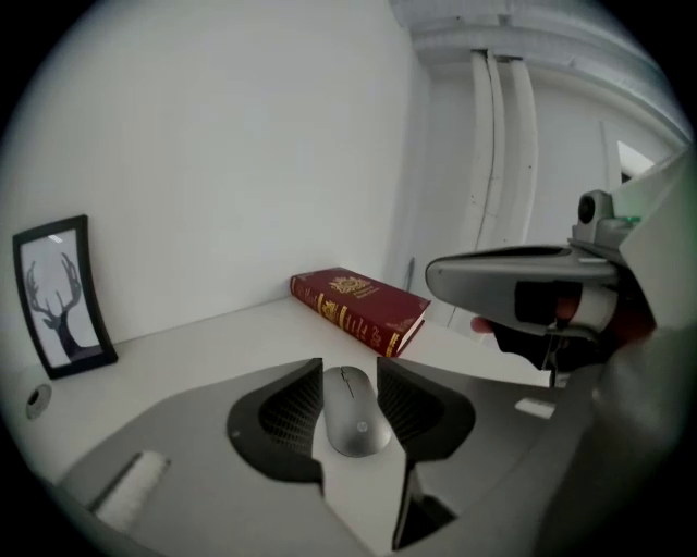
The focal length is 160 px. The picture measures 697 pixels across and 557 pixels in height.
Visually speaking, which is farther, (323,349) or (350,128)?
(350,128)

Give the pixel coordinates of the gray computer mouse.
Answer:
[356,409]

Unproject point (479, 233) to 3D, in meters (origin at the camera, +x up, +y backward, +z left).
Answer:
(0.185, -0.560, -0.538)

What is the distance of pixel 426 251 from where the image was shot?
0.87 metres

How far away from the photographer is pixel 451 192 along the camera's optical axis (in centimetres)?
70.7

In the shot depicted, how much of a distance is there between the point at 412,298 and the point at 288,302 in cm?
26.8

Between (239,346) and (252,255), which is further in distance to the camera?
(252,255)

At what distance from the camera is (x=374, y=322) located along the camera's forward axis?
0.24m

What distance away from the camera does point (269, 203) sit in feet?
0.91

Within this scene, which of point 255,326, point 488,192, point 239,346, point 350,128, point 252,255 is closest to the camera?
point 239,346

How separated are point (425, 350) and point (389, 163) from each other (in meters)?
0.60

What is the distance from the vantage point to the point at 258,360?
19.6 centimetres

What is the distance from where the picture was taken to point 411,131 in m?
0.55

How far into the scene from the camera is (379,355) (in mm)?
237

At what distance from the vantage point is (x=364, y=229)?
0.53m

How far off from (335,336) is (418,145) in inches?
35.96

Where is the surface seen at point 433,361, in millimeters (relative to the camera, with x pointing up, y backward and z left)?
(-136, -232, -138)

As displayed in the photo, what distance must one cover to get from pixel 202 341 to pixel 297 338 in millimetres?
155
